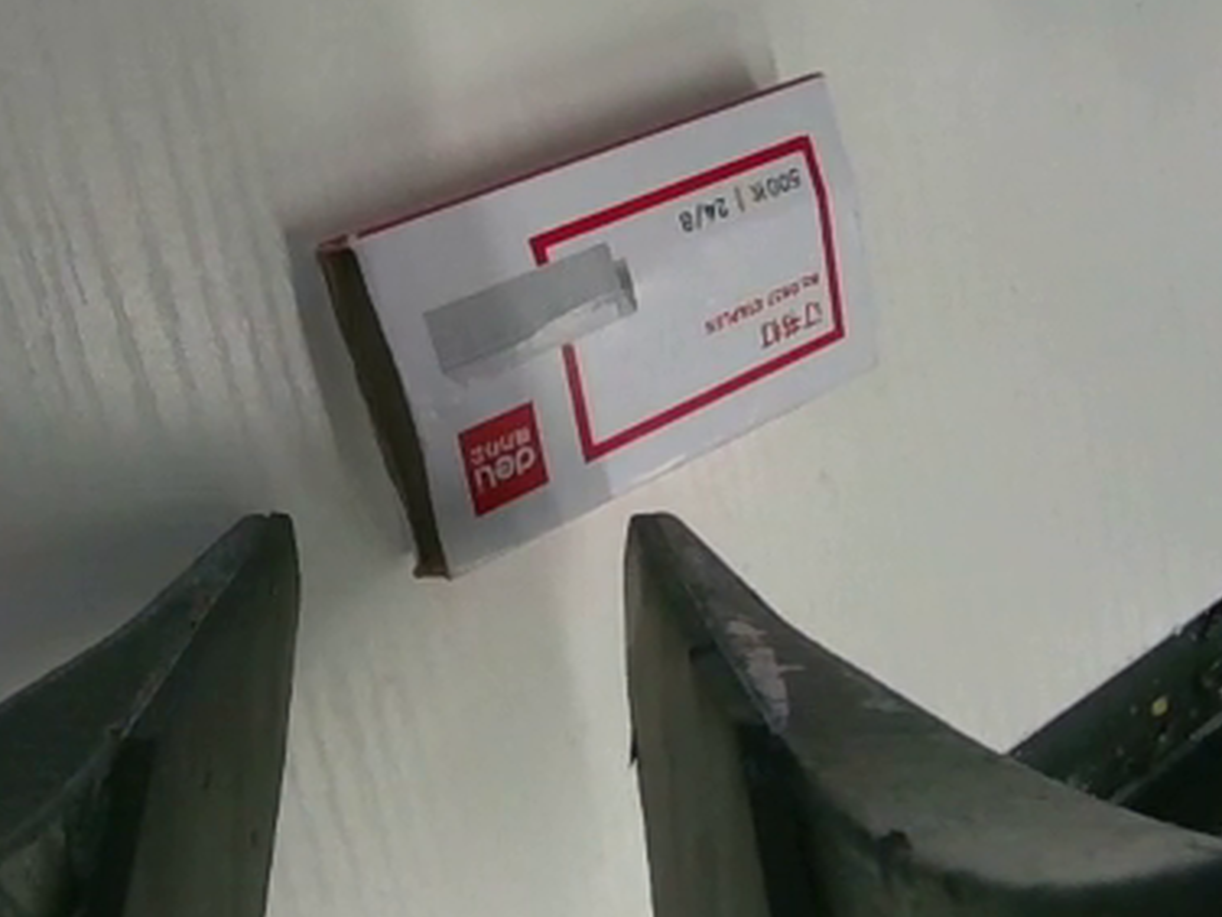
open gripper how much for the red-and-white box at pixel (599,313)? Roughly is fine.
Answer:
4 cm.
